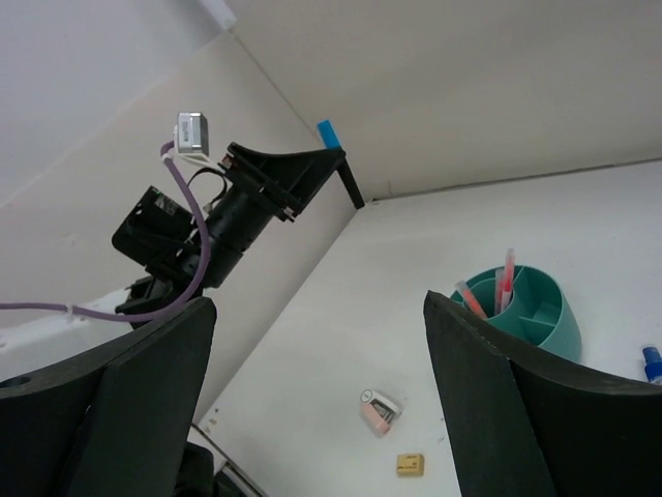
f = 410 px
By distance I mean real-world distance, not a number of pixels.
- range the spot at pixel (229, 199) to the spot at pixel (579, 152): 62.1 cm
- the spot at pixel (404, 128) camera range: 90.3 cm
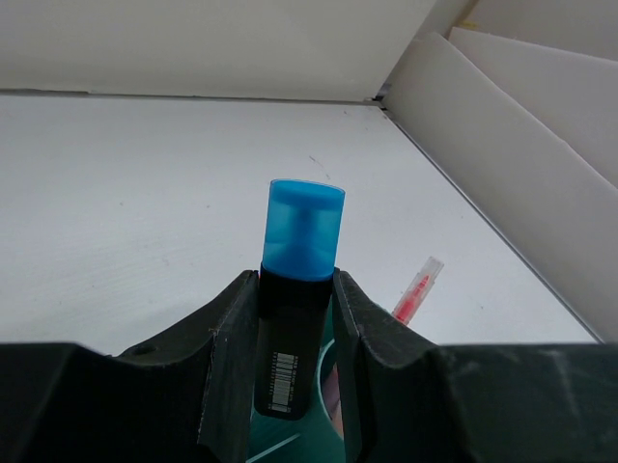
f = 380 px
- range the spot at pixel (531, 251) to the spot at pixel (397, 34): 43.2 cm
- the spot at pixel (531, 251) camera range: 64.4 cm
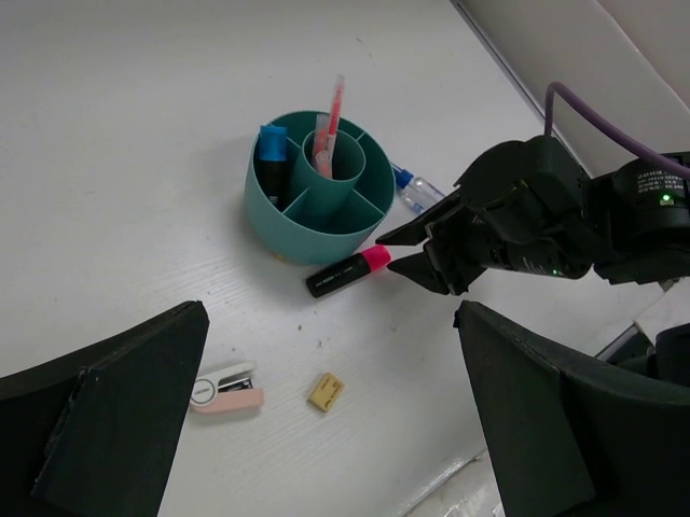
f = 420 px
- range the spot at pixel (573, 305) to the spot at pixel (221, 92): 54.9 cm
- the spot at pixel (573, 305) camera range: 58.4 cm
